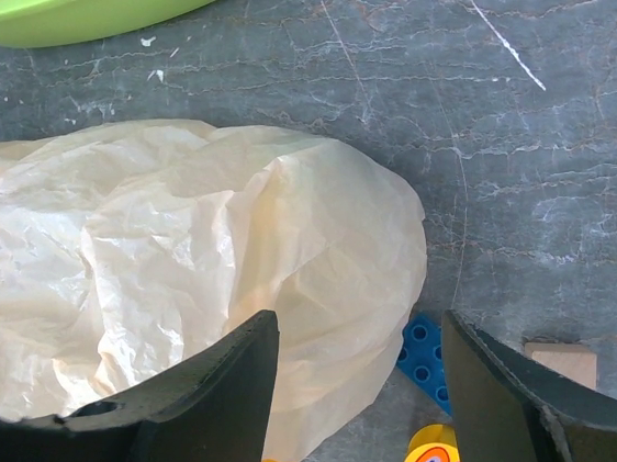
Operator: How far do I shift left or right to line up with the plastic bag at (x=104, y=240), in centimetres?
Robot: left 9.0 cm
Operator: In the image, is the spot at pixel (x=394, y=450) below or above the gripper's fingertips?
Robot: below
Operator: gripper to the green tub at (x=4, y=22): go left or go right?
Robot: left
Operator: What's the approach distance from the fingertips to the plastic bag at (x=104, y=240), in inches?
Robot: about 1.2 in
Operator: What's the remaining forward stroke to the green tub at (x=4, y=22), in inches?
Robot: about 7.2 in
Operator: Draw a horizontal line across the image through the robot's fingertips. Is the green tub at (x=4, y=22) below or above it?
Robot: above
